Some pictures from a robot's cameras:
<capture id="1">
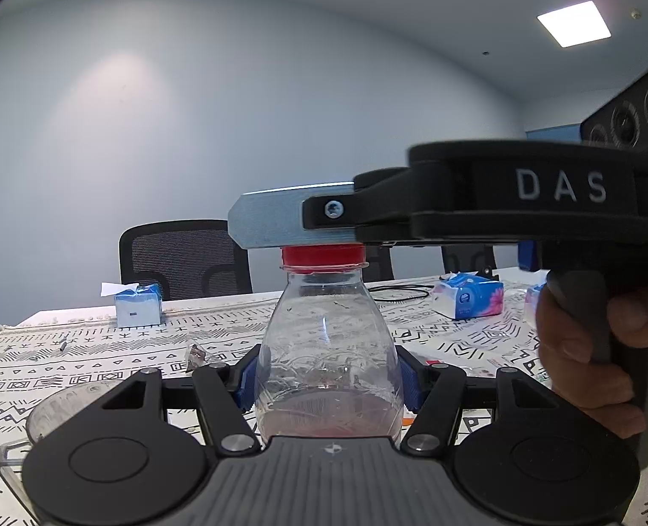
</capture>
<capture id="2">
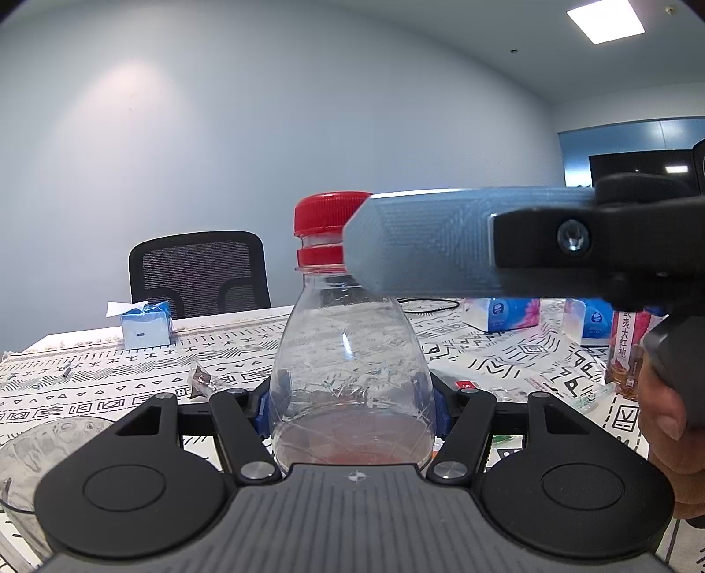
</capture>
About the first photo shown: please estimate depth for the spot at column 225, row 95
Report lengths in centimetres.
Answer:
approx. 157.6 cm
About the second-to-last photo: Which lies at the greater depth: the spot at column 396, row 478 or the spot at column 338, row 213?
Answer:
the spot at column 338, row 213
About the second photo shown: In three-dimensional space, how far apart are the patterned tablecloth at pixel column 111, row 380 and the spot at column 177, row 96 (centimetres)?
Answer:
approx. 162.6 cm
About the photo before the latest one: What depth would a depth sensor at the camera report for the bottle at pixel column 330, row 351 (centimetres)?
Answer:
approx. 10.7 cm
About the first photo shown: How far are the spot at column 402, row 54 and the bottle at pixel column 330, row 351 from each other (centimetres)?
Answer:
approx. 269.5 cm
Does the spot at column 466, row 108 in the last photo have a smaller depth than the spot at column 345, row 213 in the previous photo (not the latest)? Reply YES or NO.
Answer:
NO
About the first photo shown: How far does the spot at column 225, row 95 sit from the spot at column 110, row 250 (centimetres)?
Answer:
approx. 106.1 cm
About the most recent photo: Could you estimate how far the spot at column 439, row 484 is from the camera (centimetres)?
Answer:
approx. 5.8 cm
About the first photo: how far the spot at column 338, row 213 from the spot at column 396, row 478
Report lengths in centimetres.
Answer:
approx. 7.1 cm
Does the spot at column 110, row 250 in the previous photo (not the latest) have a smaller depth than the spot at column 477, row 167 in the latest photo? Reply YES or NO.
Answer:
YES
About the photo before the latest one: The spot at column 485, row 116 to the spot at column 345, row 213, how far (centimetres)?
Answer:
approx. 323.2 cm
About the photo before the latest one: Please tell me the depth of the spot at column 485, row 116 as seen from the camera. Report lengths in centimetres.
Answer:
approx. 253.5 cm
